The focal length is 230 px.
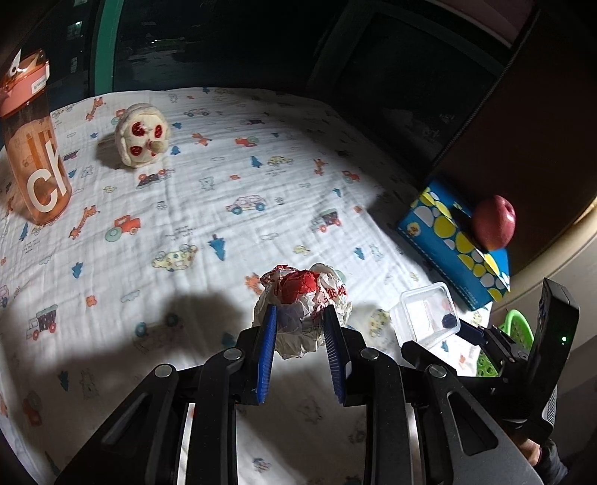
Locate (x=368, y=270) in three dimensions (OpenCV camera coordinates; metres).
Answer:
(0.089, 0.021, 0.283)

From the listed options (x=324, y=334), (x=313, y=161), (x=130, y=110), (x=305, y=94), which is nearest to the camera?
(x=324, y=334)

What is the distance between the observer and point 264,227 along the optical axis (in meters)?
0.265

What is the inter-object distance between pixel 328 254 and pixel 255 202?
4.36 inches

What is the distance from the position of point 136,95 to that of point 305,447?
58.1 cm

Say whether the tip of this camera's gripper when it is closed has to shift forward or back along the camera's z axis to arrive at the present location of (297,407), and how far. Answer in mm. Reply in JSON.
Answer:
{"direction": "forward", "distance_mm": 36}

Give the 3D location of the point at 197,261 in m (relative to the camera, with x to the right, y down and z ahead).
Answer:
(-0.099, 0.008, 0.212)

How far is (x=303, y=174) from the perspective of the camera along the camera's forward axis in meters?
0.353

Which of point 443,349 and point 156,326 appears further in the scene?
point 443,349

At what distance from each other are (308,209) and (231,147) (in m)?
0.169

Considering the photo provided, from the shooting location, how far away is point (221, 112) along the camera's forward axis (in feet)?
1.298

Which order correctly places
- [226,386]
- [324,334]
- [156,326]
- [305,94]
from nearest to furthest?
[226,386]
[324,334]
[156,326]
[305,94]

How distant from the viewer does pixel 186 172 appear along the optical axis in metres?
0.271

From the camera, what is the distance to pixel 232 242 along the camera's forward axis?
23.8cm

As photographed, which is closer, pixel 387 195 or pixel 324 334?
pixel 324 334

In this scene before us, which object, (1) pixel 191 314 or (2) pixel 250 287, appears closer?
(1) pixel 191 314

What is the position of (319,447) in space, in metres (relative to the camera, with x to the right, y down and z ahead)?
(0.019, 0.171, 0.148)

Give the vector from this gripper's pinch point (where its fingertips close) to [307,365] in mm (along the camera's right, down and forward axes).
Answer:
(9, 67, 62)

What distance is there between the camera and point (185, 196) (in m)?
0.250

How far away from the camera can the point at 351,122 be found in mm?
596

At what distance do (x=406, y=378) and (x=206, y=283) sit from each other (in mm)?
185

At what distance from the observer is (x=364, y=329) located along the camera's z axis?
0.763ft

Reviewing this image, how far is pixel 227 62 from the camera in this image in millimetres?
373

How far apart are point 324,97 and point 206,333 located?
74.5cm

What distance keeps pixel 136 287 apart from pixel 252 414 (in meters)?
0.152

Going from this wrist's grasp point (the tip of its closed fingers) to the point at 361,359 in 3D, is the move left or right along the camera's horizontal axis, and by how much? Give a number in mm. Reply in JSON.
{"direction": "right", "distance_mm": 24}

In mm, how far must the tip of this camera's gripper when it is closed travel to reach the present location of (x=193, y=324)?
105
